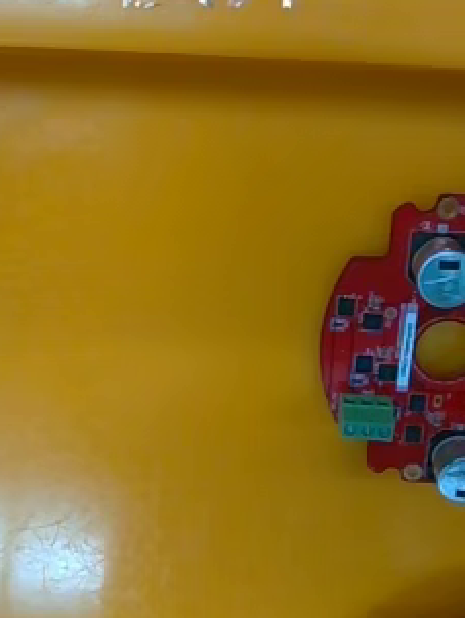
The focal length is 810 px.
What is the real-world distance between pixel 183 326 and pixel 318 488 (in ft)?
0.237

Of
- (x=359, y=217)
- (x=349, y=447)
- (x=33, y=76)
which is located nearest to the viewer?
(x=33, y=76)

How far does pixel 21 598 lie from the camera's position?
0.888 ft

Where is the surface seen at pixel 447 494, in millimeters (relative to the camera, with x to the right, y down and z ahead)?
(64, 55, 239)

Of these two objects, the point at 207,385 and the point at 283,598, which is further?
the point at 283,598

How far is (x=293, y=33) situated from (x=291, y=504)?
16.0 cm

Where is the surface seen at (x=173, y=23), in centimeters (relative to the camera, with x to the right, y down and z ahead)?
(-1.1, -5.3, 15.2)

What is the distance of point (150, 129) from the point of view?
0.725 feet

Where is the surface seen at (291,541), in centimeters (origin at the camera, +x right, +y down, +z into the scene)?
(2.0, 7.9, 27.0)

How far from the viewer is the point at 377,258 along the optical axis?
0.775 ft

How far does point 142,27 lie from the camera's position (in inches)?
6.00

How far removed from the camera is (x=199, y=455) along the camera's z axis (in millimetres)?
256

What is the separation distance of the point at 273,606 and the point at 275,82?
6.90 inches

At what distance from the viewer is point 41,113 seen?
217 millimetres

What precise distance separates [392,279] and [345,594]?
11.7 centimetres

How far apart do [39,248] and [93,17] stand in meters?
0.092

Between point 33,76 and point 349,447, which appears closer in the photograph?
point 33,76

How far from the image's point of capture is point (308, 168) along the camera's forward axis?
0.749 feet

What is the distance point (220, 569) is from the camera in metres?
0.272

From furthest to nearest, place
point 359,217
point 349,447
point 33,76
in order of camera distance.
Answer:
point 349,447 → point 359,217 → point 33,76

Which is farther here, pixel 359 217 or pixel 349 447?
pixel 349 447

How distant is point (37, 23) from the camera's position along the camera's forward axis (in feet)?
0.495

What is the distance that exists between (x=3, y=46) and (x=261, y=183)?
0.092 meters
